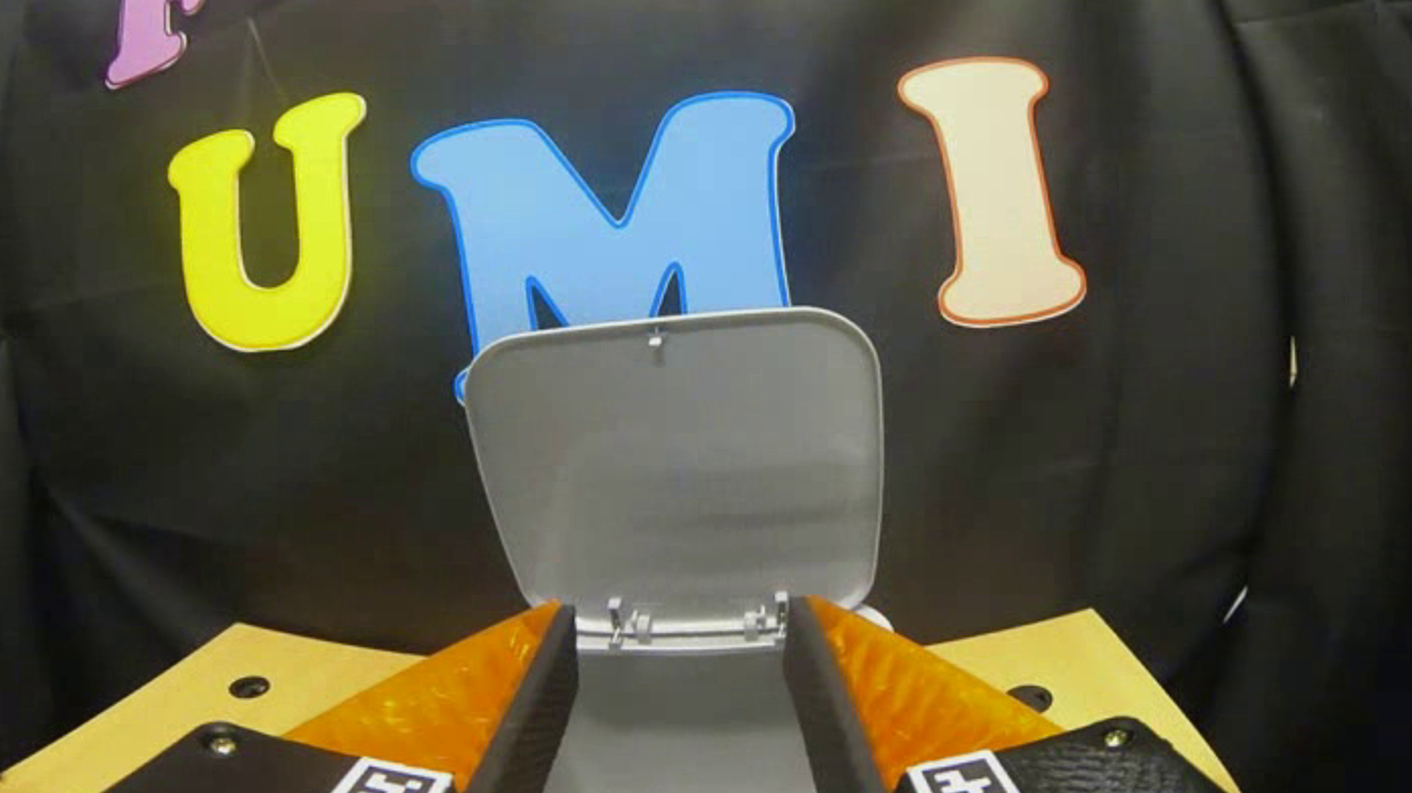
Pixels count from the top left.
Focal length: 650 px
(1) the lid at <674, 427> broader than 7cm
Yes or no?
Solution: Yes.
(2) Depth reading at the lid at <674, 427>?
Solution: 27.8cm.
